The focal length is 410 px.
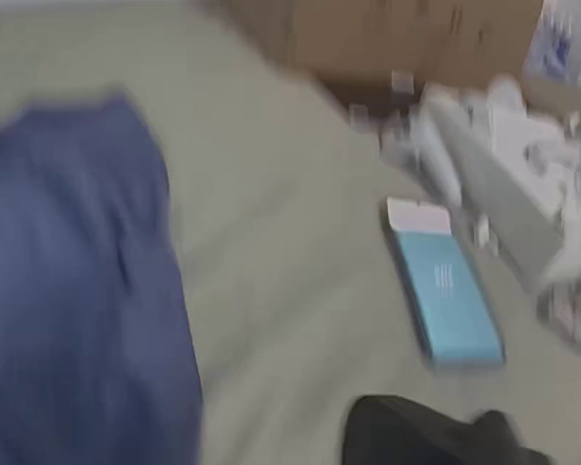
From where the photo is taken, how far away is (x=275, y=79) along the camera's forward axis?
64.5 centimetres

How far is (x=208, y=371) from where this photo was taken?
0.812ft

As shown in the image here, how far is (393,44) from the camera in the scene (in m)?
0.662

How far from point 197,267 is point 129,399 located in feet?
0.423

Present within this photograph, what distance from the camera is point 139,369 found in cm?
21.6

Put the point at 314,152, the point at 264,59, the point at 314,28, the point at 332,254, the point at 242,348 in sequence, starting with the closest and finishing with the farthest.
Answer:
the point at 242,348
the point at 332,254
the point at 314,152
the point at 314,28
the point at 264,59

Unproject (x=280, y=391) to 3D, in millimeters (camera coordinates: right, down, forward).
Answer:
(-2, 100, 251)

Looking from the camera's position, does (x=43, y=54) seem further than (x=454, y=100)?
Yes

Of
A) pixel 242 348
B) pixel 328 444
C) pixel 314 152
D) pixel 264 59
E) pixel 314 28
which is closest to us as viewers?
pixel 328 444

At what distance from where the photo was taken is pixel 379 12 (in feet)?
2.018

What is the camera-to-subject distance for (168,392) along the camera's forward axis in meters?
0.219

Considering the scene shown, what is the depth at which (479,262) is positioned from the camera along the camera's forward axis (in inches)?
15.62

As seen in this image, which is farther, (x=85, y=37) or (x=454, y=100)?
(x=85, y=37)

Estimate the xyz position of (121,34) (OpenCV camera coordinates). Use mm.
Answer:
(-331, -425, 742)

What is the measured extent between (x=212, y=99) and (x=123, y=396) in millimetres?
440

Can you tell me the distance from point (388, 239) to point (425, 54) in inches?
18.28

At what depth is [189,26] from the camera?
2.782 feet

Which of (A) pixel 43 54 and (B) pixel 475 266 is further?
(A) pixel 43 54

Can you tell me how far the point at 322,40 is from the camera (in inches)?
24.49

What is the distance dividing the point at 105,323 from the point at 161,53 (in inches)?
23.50

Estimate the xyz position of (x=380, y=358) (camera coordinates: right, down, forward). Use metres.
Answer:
(0.068, 0.088, 0.288)

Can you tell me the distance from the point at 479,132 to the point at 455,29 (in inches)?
13.11

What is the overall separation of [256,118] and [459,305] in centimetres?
33.3
